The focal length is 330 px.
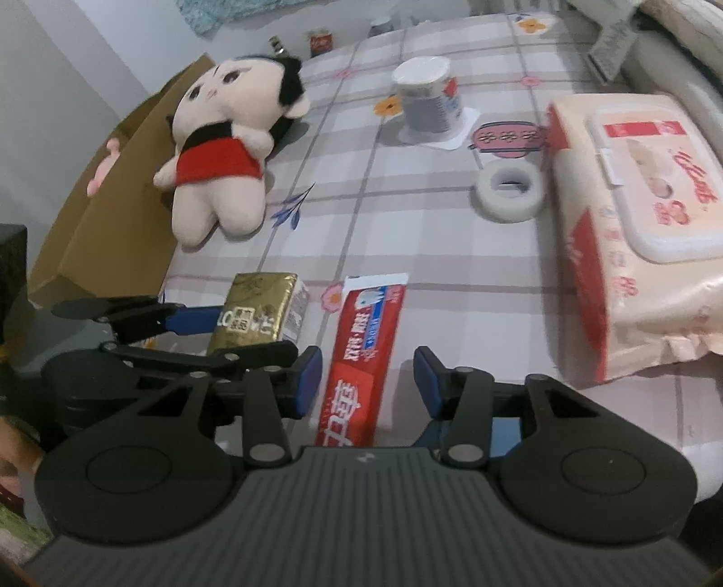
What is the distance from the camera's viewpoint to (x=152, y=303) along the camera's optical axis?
0.201 meters

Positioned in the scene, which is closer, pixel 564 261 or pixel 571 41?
pixel 564 261

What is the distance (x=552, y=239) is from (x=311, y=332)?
168mm

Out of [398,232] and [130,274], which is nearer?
[398,232]

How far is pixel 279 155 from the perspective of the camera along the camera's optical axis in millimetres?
343

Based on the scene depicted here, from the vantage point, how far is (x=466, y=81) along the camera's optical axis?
30.0 centimetres

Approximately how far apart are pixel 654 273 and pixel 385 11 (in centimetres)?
172.5

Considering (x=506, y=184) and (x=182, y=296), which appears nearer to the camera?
(x=506, y=184)

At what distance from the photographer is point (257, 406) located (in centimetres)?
7.3

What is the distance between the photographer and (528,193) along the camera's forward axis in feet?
0.654

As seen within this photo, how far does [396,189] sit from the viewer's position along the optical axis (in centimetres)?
25.6

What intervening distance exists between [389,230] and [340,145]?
126 millimetres

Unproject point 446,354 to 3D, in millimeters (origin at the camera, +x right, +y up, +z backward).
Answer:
(44, -44, -182)

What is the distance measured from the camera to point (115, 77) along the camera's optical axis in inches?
37.63

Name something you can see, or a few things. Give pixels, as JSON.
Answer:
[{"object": "pale wall", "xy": [54, 76]}, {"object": "toothpaste box", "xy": [363, 356]}]

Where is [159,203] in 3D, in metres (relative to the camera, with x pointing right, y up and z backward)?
(-0.232, 0.080, -0.320)

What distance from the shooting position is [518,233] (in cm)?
20.2

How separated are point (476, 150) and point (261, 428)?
25.3 cm
